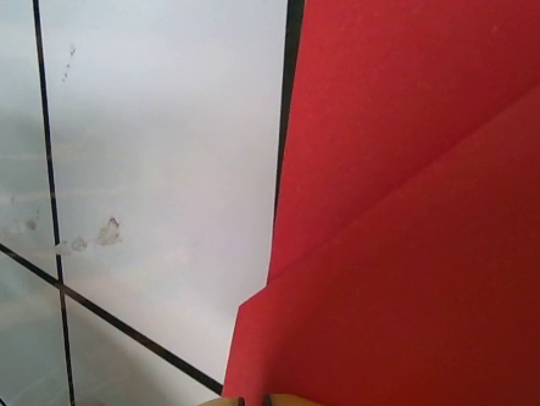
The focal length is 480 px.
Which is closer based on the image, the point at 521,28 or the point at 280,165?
the point at 521,28

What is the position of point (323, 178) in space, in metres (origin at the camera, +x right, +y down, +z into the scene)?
(0.009, -0.004, 0.084)

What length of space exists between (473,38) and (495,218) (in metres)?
0.03

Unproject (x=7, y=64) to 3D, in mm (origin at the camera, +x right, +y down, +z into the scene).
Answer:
(-92, -49, 168)

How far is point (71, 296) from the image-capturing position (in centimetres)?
16.8

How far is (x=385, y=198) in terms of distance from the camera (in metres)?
0.07

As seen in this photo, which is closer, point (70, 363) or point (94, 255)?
point (94, 255)

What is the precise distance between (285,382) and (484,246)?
0.04 meters

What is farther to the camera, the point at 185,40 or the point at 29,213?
the point at 29,213

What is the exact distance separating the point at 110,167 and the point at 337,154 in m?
0.08

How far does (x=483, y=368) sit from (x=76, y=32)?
130 mm

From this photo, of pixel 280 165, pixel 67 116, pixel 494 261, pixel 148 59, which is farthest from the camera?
pixel 67 116

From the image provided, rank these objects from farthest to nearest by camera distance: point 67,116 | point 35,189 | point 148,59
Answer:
point 35,189, point 67,116, point 148,59

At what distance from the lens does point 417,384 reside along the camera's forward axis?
68mm

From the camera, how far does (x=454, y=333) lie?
6.5 cm

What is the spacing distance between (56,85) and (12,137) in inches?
1.67

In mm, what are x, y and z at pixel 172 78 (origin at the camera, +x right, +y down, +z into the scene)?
(-23, -29, 113)

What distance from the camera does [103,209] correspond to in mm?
143

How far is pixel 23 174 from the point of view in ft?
0.58

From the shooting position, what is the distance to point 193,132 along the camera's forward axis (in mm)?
111

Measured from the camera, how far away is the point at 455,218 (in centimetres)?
6.5

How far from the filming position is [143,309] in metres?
0.14
